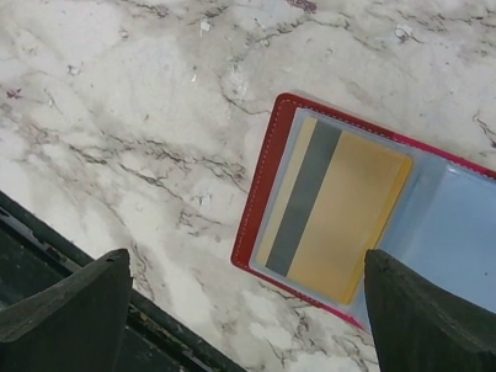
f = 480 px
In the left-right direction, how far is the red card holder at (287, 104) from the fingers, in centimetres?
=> 1.7 centimetres to the right, roughly.
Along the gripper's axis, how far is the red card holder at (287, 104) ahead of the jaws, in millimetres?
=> 106 millimetres ahead.
